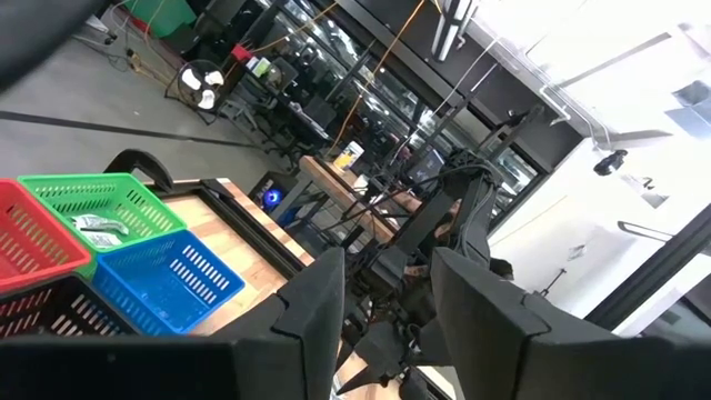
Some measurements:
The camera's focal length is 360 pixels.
Prompt: In terms of depth, which comes first from the camera: the surface at (431, 22) or the surface at (376, 190)?
Response: the surface at (376, 190)

Prompt: The surface at (163, 377) further away than the surface at (154, 17)?
Response: no

Prompt: Depth of the surface at (328, 113) from the viewer?
Response: around 3.96 meters

Prompt: Q: distance between the surface at (376, 190) and the surface at (39, 86)?
Response: around 2.19 meters

Prompt: distance from the surface at (328, 113) to the surface at (431, 22)?
Response: around 1.46 meters

Prompt: I'd like to know the distance between the surface at (163, 377) and the surface at (564, 246).
Response: around 4.13 meters

Prompt: For the surface at (564, 246) and the surface at (39, 86), which is farther from the camera?
Response: the surface at (564, 246)

